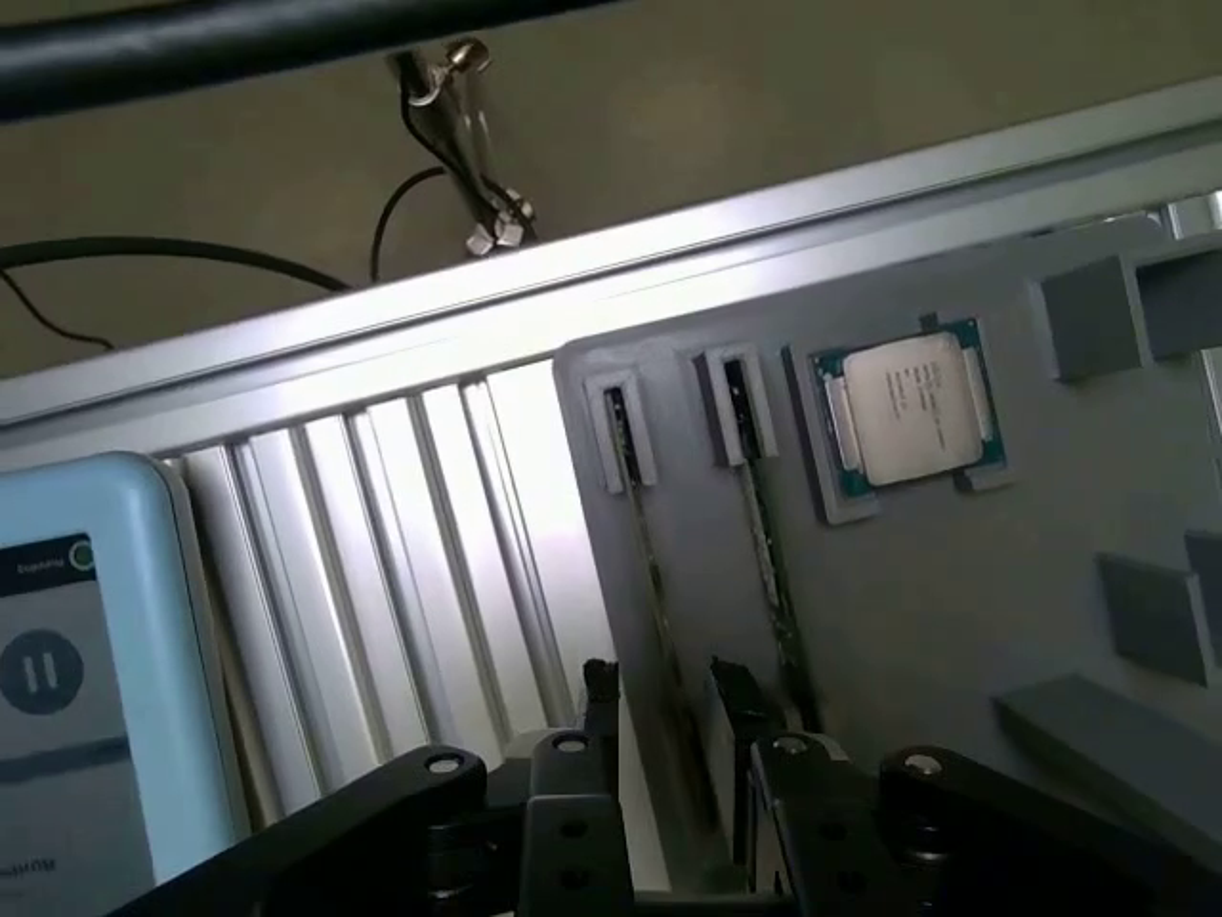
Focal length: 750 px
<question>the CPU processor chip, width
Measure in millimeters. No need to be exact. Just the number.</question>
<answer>52</answer>
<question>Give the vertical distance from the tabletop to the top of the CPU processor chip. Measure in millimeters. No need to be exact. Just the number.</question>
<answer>21</answer>
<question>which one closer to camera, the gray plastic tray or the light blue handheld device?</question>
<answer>light blue handheld device</answer>
